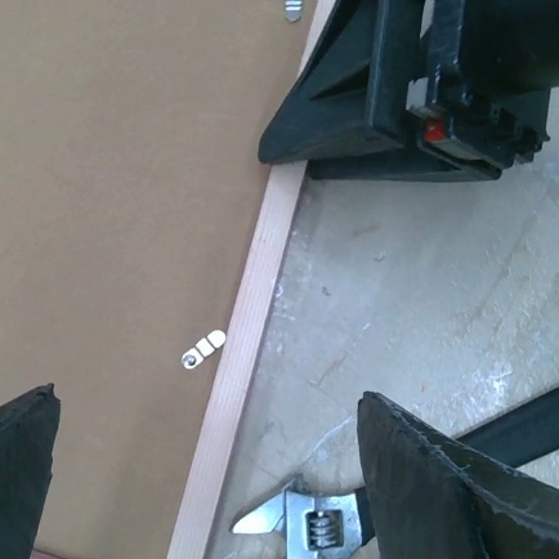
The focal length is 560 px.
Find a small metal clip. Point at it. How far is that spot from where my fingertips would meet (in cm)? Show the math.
Where the fingertips would meet: pixel (207, 405), depth ≈ 14.8 cm
Small metal clip: pixel (211, 341), depth ≈ 26.0 cm
Forward = object depth - fingertip depth = 26.0 - 14.8 = 11.2 cm
Right of the fingertips ≈ -0.4 cm
Down from the fingertips ≈ -1.1 cm
Total distance = √(forward² + right² + down²) = √(11.2² + (-0.4)² + (-1.1)²) = 11.3 cm
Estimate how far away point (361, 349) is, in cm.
26.3
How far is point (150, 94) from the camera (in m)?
0.277
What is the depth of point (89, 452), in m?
0.262
